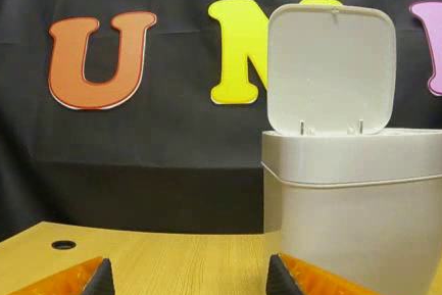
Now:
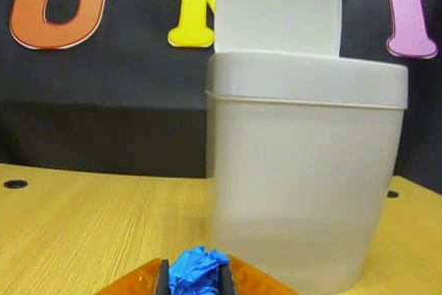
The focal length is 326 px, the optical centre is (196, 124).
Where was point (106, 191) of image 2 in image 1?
[158, 252]
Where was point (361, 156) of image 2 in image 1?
[423, 225]
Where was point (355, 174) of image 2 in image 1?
[417, 242]
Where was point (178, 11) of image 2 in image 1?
[219, 68]
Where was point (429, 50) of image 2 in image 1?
out of view
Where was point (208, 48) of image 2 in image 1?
[253, 107]
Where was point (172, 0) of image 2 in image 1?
[212, 56]
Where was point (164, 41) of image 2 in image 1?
[207, 99]
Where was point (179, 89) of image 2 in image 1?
[225, 149]
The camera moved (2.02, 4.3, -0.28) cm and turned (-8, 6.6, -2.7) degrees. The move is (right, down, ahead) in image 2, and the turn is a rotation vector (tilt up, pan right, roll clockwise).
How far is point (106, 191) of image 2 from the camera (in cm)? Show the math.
Same point in image 1: (158, 252)
Lens distortion: too large to triangulate
Depth by eye ≈ 58.7 cm
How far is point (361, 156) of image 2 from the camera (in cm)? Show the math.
Same point in image 1: (423, 225)
Lens distortion: too large to triangulate
Depth by eye ≈ 25.2 cm
